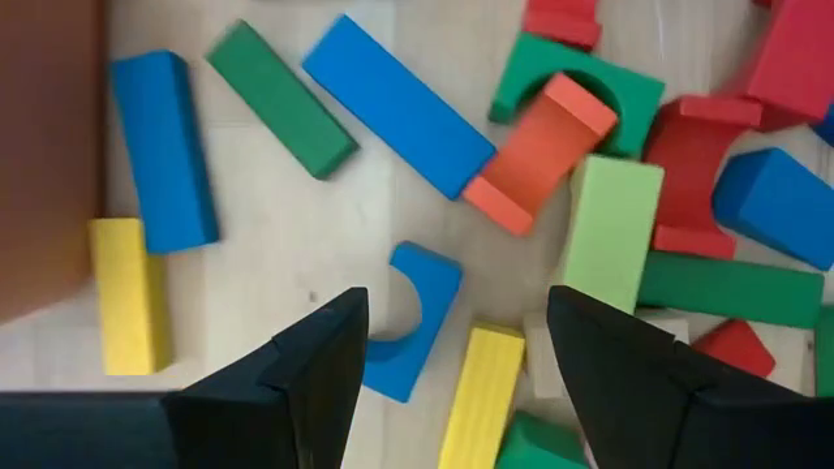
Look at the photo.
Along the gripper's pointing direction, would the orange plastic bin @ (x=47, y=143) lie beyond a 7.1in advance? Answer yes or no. no
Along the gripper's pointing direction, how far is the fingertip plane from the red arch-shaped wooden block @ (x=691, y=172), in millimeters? 74mm
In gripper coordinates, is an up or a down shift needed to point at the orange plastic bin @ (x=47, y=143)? up
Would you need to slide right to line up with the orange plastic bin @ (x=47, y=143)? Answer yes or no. no
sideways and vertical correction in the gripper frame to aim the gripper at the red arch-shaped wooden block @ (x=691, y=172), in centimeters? right: 10.0cm, up: 2.2cm
